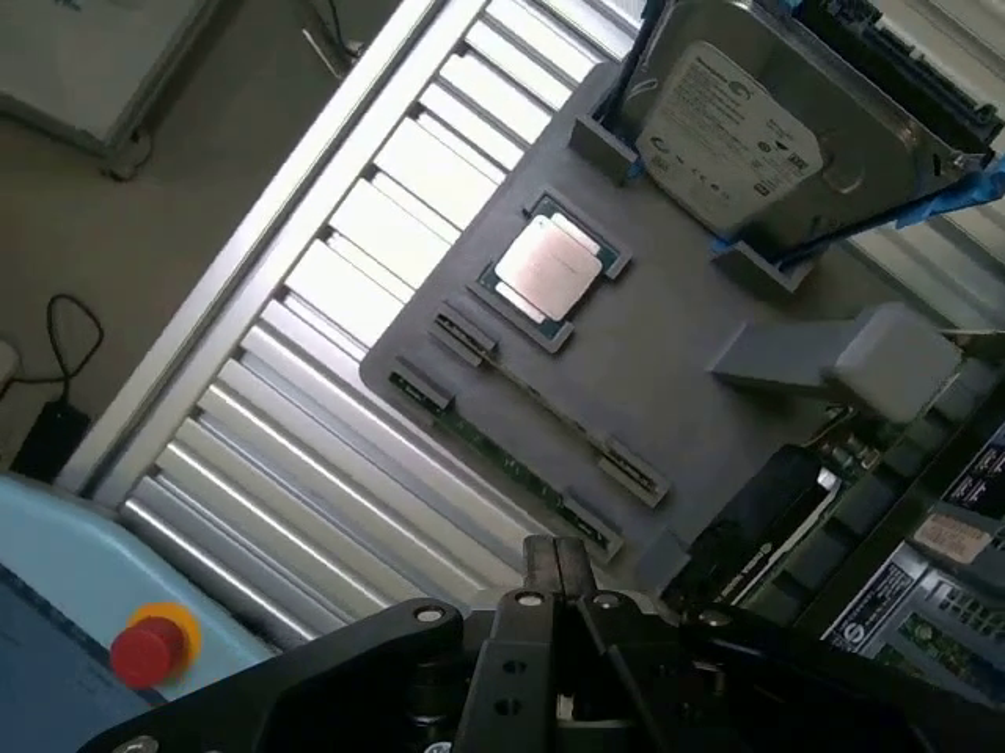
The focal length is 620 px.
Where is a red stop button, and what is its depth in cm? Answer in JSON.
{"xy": [148, 650], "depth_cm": 27.7}
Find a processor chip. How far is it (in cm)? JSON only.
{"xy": [545, 267], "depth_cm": 30.3}
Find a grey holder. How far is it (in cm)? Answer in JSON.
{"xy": [591, 140], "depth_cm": 28.7}
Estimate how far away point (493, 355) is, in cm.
31.8
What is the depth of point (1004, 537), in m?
0.263
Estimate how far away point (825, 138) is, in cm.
19.2
